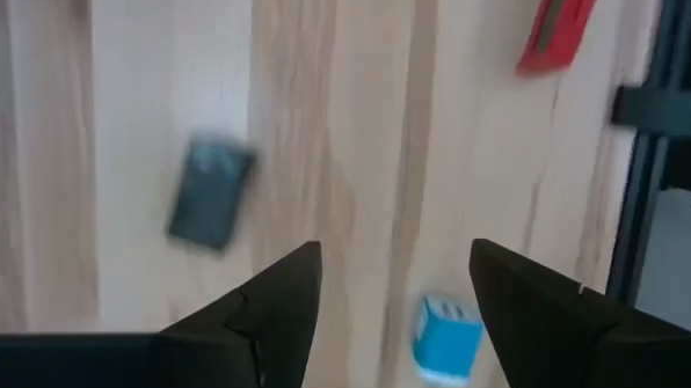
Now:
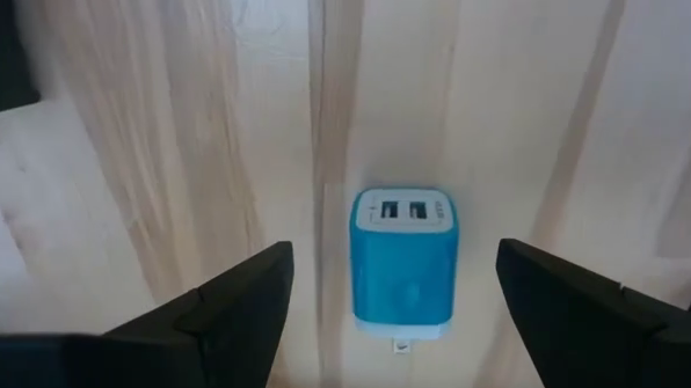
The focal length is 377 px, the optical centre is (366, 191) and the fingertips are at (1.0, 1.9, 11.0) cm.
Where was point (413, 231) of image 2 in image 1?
[460, 322]
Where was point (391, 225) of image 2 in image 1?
[447, 317]
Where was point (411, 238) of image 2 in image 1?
[458, 325]
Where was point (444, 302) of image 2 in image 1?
[468, 363]
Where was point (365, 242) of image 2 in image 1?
[432, 323]
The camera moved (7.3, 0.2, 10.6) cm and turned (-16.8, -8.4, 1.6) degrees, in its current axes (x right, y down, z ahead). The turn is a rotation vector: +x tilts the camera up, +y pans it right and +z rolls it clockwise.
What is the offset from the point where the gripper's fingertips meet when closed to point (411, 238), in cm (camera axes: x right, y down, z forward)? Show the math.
In image 1: (458, 325)
Lens distortion: small
With the camera's turn undone = (458, 325) rotated by (16.8, 8.4, -1.6) degrees = (514, 209)
Parallax in x = 514 - 411 = 103 px
Pixels from centre = 514 - 366 = 148 px
Depth = (focal length * move right - pixels from centre * move ahead) / parallax = (377 * 7.3 - 148 * 10.6) / 103 = (2752.1 - 1568.8) / 103 = 1183.3 / 103 = 11.5 cm
Right of the camera = (x - centre x) * depth / focal length = (411 - 366) * 11.5 / 377 = 1.4 cm
Down from the camera = (y - centre y) * depth / focal length = (238 - 191) * 11.5 / 377 = 1.4 cm
From the fingertips = (right, down, depth) - fingertips = (1.4, 1.4, 11.5) - (1.0, 1.9, 11.0) = (0.4, -0.5, 0.5) cm
Between the fingers? maybe
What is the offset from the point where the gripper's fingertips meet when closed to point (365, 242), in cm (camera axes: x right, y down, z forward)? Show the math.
In image 1: (432, 323)
Lens distortion: small
With the camera's turn undone = (432, 323) rotated by (16.8, 8.4, -1.6) degrees = (488, 207)
Parallax in x = 488 - 365 = 123 px
Pixels from centre = 488 - 366 = 122 px
Depth = (focal length * move right - pixels from centre * move ahead) / parallax = (377 * 7.3 - 122 * 10.6) / 123 = (2752.1 - 1293.2) / 123 = 1458.9 / 123 = 11.9 cm
Right of the camera = (x - centre x) * depth / focal length = (365 - 366) * 11.9 / 377 = 0.0 cm
Down from the camera = (y - centre y) * depth / focal length = (242 - 191) * 11.9 / 377 = 1.6 cm
From the fingertips = (right, down, depth) - fingertips = (0.0, 1.6, 11.9) - (1.0, 1.9, 11.0) = (-1.0, -0.3, 0.9) cm
Between the fingers? maybe
